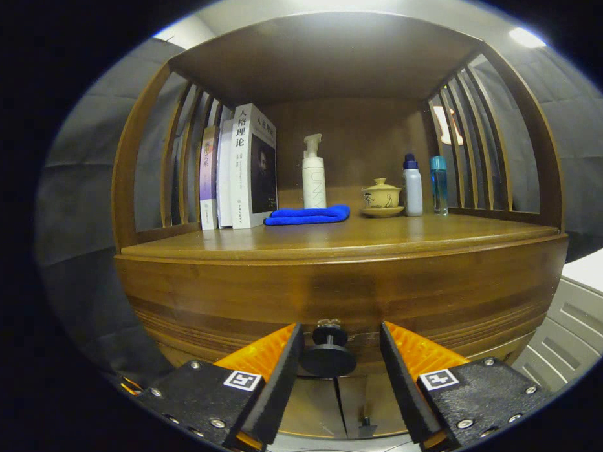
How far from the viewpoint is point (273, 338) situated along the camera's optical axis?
12.0cm

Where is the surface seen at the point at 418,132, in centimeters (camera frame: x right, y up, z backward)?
(28.0, 28.1, -42.8)

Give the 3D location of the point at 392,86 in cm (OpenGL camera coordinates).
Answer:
(19.0, 38.7, -36.1)

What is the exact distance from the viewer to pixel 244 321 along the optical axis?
16.5 cm

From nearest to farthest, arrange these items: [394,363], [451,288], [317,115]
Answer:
1. [394,363]
2. [451,288]
3. [317,115]

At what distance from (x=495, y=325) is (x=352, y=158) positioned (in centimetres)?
47.0

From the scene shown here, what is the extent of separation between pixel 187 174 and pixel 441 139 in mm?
559

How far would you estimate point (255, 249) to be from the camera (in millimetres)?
169

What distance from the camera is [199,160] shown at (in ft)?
1.236

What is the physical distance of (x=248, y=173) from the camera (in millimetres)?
350

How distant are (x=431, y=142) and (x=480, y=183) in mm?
221

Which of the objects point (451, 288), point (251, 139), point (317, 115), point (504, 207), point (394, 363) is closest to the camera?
point (394, 363)

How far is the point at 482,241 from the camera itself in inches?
4.87

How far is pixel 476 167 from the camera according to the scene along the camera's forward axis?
0.274 meters

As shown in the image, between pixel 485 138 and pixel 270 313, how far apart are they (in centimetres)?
42.1

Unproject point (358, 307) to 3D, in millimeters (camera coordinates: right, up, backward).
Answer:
(41, -70, -144)

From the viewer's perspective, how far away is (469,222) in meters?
0.221

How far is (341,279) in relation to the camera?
14.4 cm

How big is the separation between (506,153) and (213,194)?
19.95 inches

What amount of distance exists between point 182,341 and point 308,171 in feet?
1.244

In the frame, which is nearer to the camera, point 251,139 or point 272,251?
point 272,251

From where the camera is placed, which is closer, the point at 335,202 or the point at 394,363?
the point at 394,363

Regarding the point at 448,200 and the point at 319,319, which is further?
the point at 448,200
